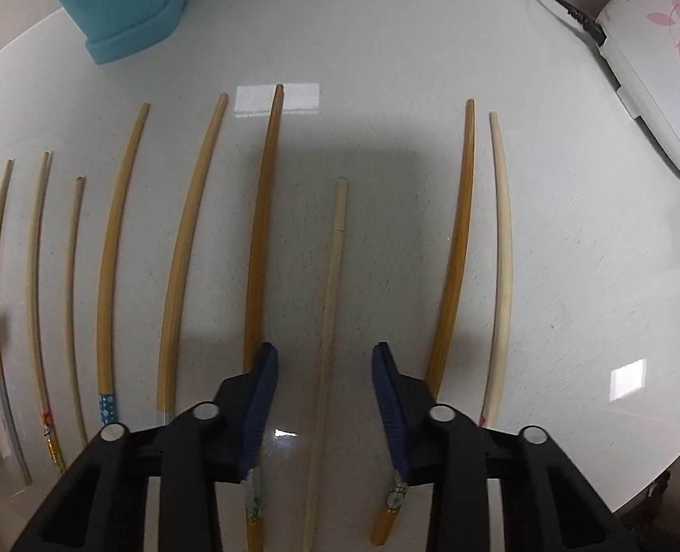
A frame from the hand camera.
### Need depth of the spot at pixel x=197, y=184 from the camera. I need it in meters. Digits only.
0.138

### please estimate depth for the spot at pixel x=60, y=195
I need it in meters. Digits only.
0.131

### Work out how far the spot at pixel x=417, y=80 is from the camera's viewpoint. I need it in meters. Digits only.
0.158

### What's the camera's distance to the spot at pixel x=358, y=247 in meters? Digits only.
0.139

### Distance of the spot at pixel x=417, y=80 relative to the spot at pixel x=358, y=247 in meters? Digits only.
0.112

### Give the depth of the spot at pixel x=385, y=63 relative to the camera. I need it in meters. Digits only.
0.159

### Estimate the distance between the camera and the spot at pixel x=283, y=334. I need it in meters. Digits only.
0.130

### Determine whether the spot at pixel x=216, y=357 is located at a distance greater than 0.09 meters from the camera. (yes/no)
yes

